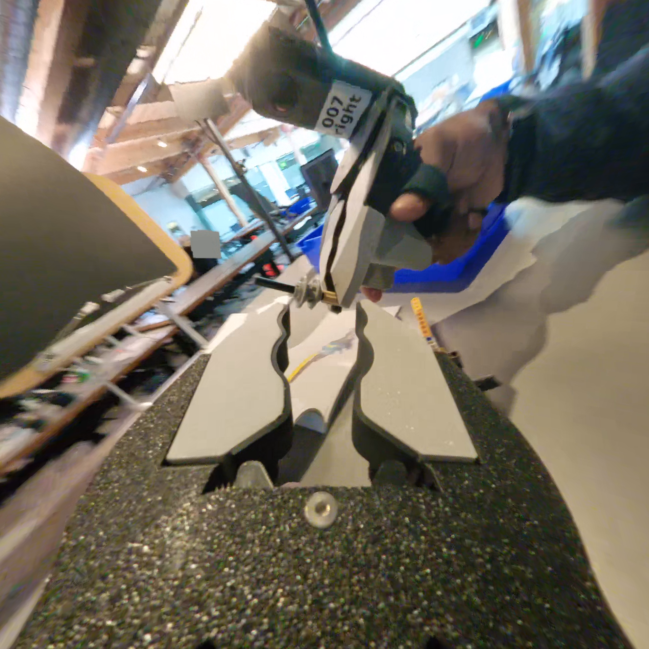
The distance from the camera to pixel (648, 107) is 208 mm.
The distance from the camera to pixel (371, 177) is 150 mm.
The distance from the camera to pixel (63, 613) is 41 mm.
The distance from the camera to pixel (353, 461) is 213 mm.
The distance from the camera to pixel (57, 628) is 40 mm.
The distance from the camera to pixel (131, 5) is 2160 mm.
